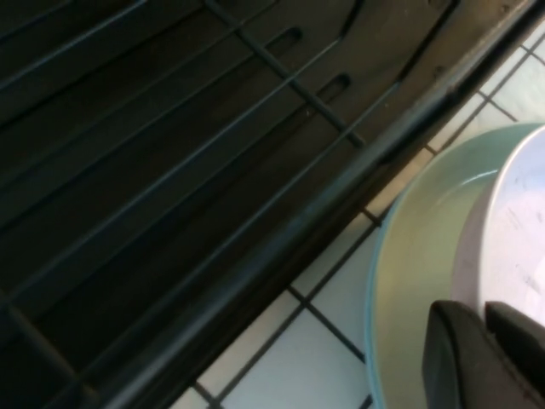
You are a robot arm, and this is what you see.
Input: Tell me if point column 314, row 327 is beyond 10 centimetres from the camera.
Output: Yes.
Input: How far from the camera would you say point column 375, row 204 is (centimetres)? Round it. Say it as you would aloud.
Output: Twenty-one centimetres.
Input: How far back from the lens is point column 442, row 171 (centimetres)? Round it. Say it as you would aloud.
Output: Twenty centimetres.
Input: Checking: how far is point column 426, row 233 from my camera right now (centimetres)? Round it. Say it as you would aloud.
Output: Twenty centimetres.
